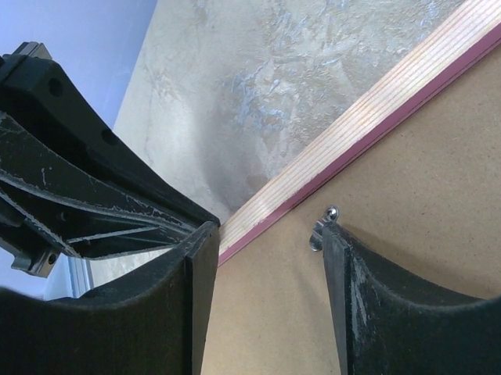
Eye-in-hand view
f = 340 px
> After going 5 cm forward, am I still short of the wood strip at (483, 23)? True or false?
False
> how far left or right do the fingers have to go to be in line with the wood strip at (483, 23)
7.0 cm to the right.
